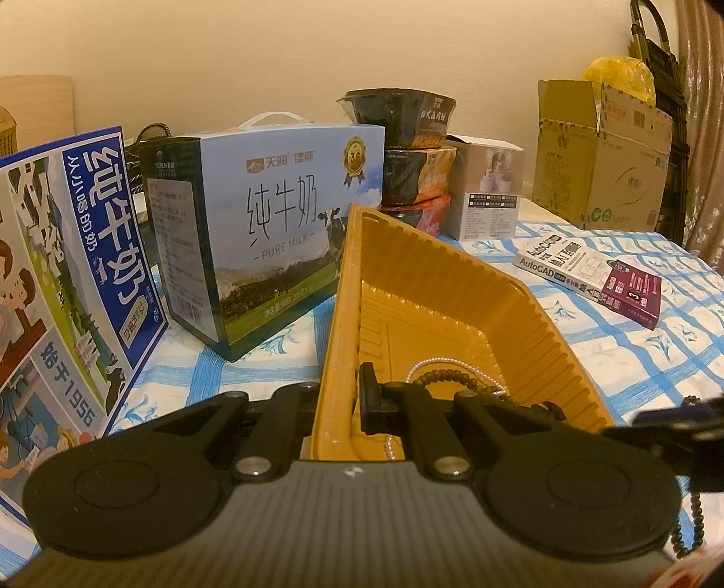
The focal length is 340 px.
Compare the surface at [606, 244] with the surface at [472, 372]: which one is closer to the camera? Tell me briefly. It looks like the surface at [472, 372] is nearer.
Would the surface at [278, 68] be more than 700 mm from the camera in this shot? yes
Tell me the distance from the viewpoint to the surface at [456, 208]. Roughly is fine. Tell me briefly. The surface at [456, 208] sits about 577 mm away.
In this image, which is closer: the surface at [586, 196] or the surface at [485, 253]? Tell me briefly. The surface at [485, 253], it seems.
